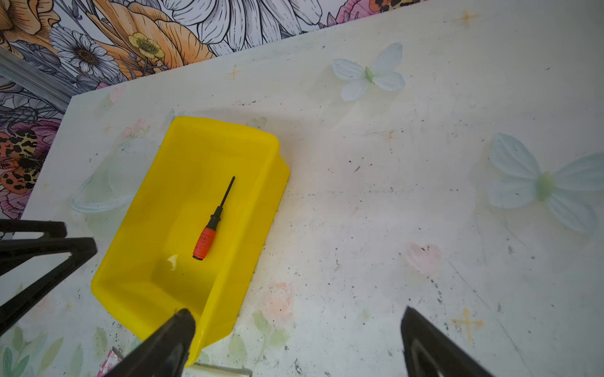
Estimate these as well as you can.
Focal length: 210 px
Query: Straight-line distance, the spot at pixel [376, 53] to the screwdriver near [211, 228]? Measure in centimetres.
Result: 34.5 centimetres
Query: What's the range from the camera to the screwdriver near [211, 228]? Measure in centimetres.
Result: 30.5 centimetres
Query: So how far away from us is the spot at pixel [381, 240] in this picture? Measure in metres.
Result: 0.244 metres
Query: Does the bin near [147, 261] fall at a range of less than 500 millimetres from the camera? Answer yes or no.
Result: yes
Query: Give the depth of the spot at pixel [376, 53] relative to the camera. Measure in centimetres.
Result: 31.9 centimetres
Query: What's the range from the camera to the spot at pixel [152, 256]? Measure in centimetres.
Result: 31.7 centimetres
